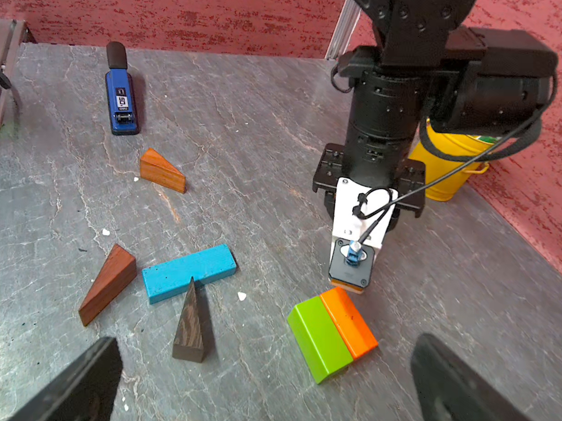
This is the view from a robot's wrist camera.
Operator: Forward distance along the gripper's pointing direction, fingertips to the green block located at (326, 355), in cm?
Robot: 11.9 centimetres
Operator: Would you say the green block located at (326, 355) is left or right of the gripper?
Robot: right
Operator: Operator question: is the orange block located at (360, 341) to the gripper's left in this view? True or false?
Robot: false
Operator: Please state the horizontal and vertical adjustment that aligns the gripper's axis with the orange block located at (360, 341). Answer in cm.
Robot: 9.0 centimetres right; 16.4 centimetres down
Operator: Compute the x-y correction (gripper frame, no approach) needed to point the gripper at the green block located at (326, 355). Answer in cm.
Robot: 5.6 centimetres right; 16.2 centimetres down
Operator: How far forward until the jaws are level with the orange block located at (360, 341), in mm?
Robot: 134 millimetres
